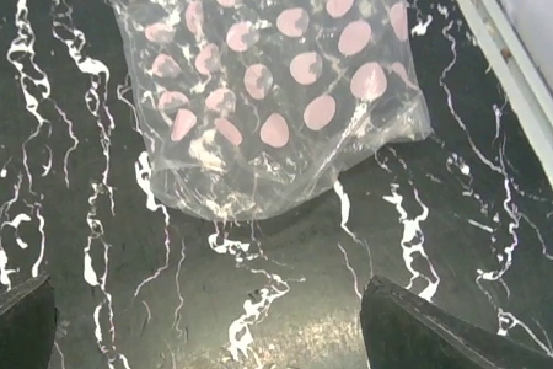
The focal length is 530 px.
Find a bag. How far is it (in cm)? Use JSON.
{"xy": [261, 10], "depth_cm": 42.5}
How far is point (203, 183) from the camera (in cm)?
41.6
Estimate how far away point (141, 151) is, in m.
0.438
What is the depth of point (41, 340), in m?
0.135
